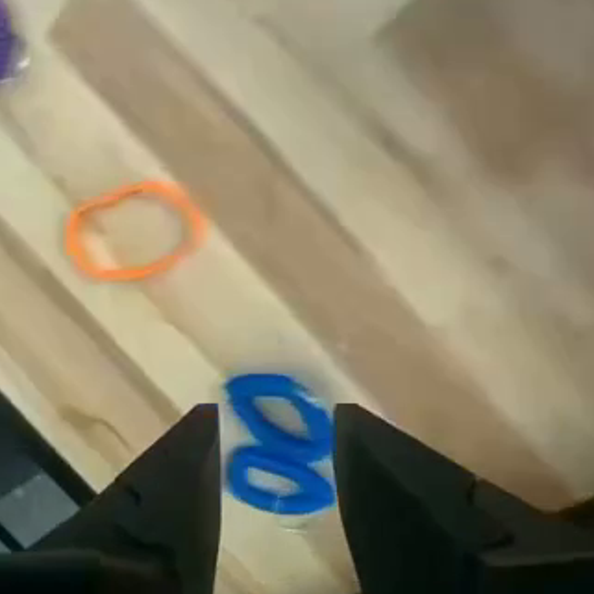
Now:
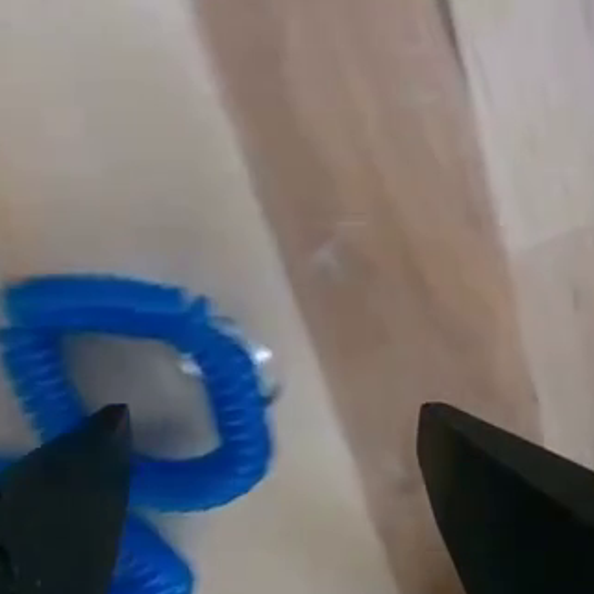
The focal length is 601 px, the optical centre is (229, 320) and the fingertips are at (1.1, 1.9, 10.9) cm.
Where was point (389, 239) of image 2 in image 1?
[371, 333]
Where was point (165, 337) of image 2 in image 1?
[282, 395]
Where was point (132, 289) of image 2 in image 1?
[266, 377]
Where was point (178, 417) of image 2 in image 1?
[298, 426]
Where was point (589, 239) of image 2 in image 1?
[474, 311]
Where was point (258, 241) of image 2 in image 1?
[314, 345]
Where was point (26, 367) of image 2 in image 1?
[236, 415]
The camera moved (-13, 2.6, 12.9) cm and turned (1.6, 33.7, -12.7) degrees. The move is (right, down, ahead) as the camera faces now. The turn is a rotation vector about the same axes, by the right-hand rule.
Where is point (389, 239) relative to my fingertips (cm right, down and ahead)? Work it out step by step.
Same point in image 1: (371, 333)
Lens distortion: small
With the camera's turn undone = (371, 333) rotated by (-1.6, -33.7, 12.7) degrees = (0, 342)
Parallax in x = 0 − 389 = -389 px
Pixels from centre = 0 − 229 = -229 px
Depth = (focal length × move right − pixels from centre × move ahead) ÷ parallax = (601 × (-13) − (-229) × 12.9) ÷ (-389) = (-7813 − (-2954.1)) ÷ (-389) = -4858.9 ÷ (-389) = 12.5 cm
Right of the camera = (x − centre x) × depth ÷ focal length = (389 − 229) × 12.5 ÷ 601 = 3.3 cm
Down from the camera = (y − centre y) × depth ÷ focal length = (239 − 320) × 12.5 ÷ 601 = -1.7 cm
From the fingertips = (right, down, depth) − fingertips = (3.3, -1.7, 12.5) − (1.1, 1.9, 10.9) = (2.2, -3.6, 1.6) cm
Is that point where the fingertips would close? no
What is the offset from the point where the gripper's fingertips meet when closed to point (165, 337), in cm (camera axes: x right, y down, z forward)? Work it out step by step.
Same point in image 1: (282, 395)
Lens distortion: small
With the camera's turn undone = (282, 395) rotated by (-1.6, -33.7, 12.7) degrees = (-121, 392)
Parallax in x = -121 − 165 = -286 px
Pixels from centre = -121 − 229 = -350 px
Depth = (focal length × move right − pixels from centre × move ahead) ÷ parallax = (601 × (-13) − (-350) × 12.9) ÷ (-286) = (-7813 − (-4515)) ÷ (-286) = -3298 ÷ (-286) = 11.5 cm
Right of the camera = (x − centre x) × depth ÷ focal length = (165 − 229) × 11.5 ÷ 601 = -1.2 cm
Down from the camera = (y − centre y) × depth ÷ focal length = (337 − 320) × 11.5 ÷ 601 = 0.3 cm
From the fingertips = (right, down, depth) − fingertips = (-1.2, 0.3, 11.5) − (1.1, 1.9, 10.9) = (-2.3, -1.6, 0.6) cm
Is that point where the fingertips would close? maybe
